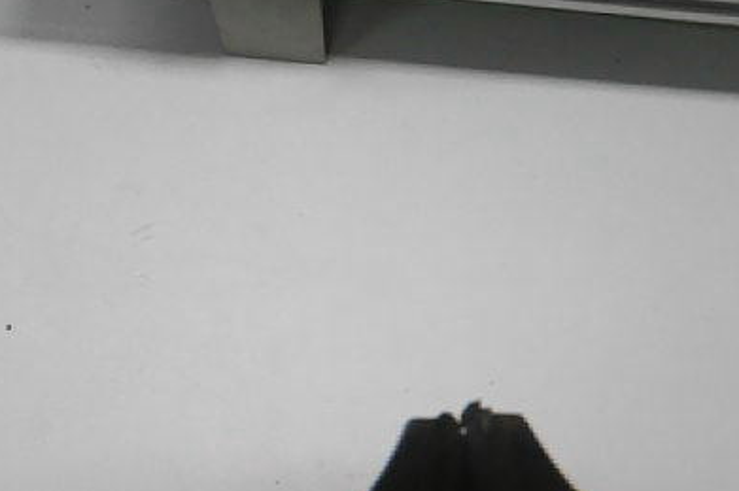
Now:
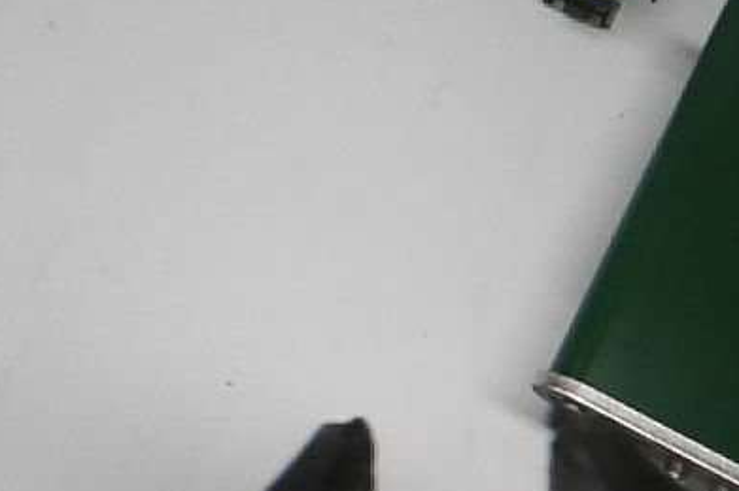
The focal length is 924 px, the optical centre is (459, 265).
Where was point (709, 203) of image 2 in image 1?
out of view
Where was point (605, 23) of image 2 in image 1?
out of view
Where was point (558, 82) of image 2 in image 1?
out of view
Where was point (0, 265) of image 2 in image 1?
out of view
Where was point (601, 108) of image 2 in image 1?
out of view
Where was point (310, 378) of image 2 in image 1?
out of view
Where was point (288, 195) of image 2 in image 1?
out of view
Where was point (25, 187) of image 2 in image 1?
out of view
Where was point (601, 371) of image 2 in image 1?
out of view
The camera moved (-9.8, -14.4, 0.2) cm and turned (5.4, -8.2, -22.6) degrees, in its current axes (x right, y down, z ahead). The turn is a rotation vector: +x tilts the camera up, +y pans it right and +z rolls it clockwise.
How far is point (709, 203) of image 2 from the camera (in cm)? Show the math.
Same point in image 1: out of view, so can't triangulate
Depth ≈ 28.2 cm
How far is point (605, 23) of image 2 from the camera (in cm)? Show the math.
Same point in image 1: out of view, so can't triangulate
Depth ≈ 36.7 cm
